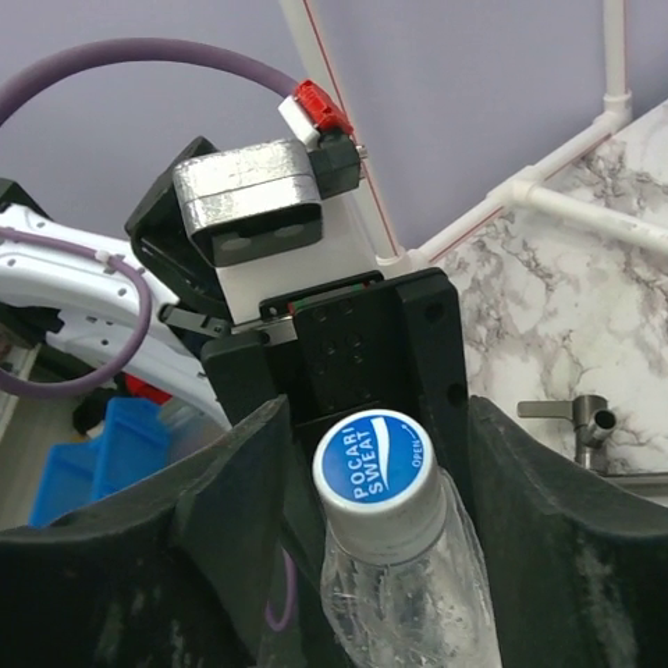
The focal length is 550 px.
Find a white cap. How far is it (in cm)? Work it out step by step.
Location: (375, 469)
Edge pixels: (356, 414), (405, 559)
Size in the image = √((405 - 356)² + (559 - 414)²) = 153 px
Physical size ≈ 3.8 cm
Distance from the camera = focal length · physical size / size in the image = 550 · 3.8 / 153 = 13.7 cm
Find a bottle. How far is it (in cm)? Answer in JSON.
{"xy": [405, 597], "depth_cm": 14.3}
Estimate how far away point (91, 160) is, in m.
0.596
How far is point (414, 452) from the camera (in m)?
0.128
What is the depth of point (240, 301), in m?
0.202
